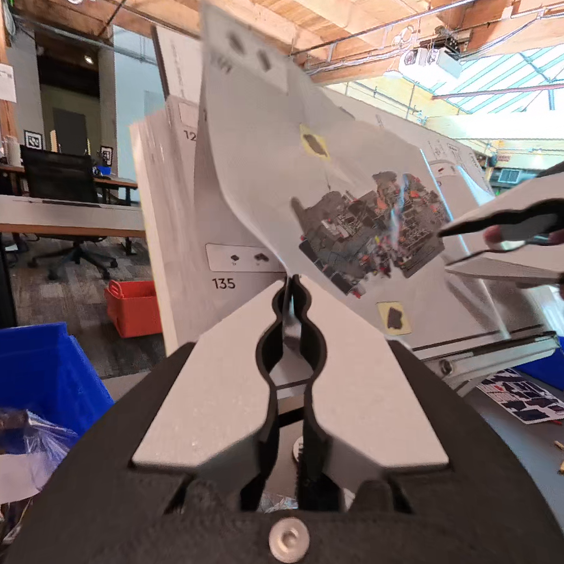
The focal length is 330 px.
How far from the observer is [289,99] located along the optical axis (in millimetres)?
233

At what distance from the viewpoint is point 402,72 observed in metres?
4.382

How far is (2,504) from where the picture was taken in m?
0.209

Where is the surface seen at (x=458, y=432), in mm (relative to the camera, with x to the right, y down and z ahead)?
(37, 32, 65)

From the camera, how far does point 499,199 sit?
0.225 meters

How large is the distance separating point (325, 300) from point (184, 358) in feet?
0.166

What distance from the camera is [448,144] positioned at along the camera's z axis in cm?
44.3

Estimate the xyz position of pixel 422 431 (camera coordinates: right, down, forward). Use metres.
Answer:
(0.030, 0.032, 0.066)

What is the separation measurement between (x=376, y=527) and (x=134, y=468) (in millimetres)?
45

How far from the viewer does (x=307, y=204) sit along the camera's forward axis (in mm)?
214

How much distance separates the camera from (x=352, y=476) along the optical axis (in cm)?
6.4

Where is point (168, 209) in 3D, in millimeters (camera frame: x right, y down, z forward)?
(-62, -39, 187)

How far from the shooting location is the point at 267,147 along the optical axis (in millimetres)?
208

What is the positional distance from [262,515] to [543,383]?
0.785m

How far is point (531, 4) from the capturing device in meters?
3.805
